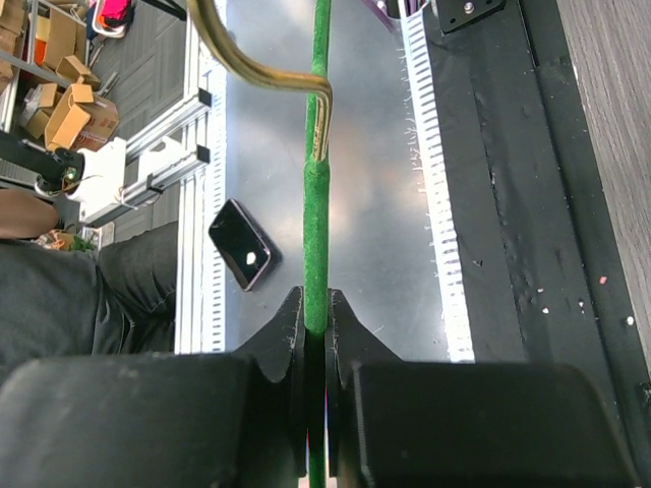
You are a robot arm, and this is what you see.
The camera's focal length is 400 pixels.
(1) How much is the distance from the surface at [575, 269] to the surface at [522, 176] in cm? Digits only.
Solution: 9.9
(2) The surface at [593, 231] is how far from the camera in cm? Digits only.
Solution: 34.1
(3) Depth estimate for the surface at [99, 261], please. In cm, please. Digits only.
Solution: 94.1
